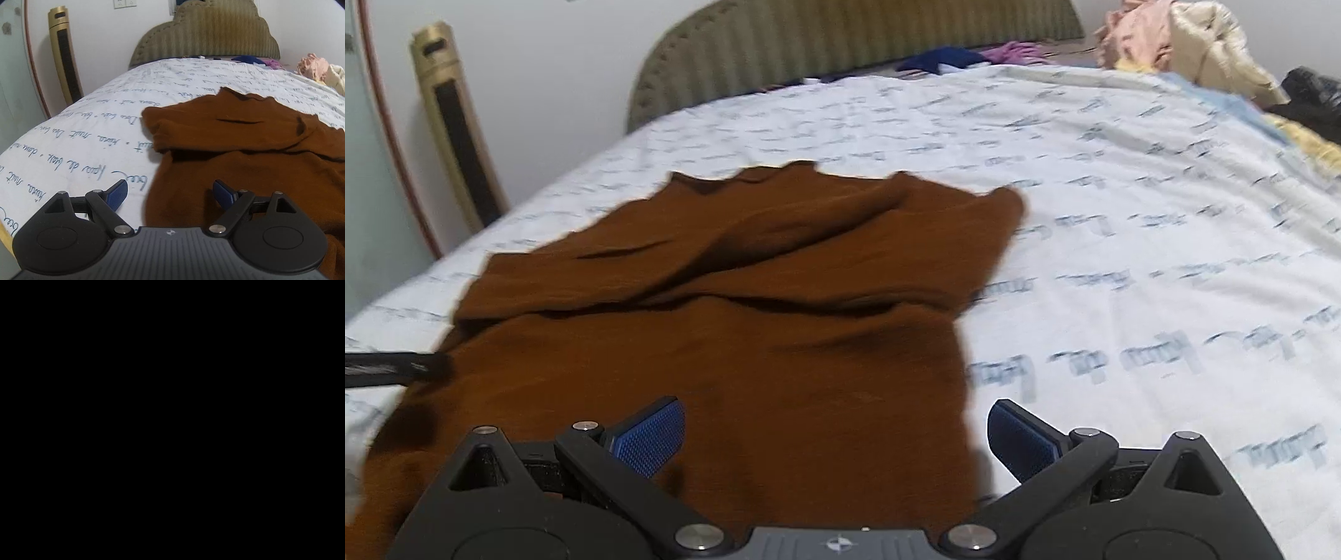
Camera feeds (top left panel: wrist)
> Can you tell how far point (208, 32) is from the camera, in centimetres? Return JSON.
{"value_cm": 119.2}
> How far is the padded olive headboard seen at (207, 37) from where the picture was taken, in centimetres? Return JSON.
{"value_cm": 121.5}
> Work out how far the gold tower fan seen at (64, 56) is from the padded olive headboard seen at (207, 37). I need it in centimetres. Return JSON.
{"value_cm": 118.4}
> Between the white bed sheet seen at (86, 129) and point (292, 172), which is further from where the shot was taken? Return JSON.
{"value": "white bed sheet seen at (86, 129)"}
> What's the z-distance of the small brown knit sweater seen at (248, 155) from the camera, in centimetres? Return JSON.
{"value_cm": 21.0}
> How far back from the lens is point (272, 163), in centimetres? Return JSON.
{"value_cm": 19.7}
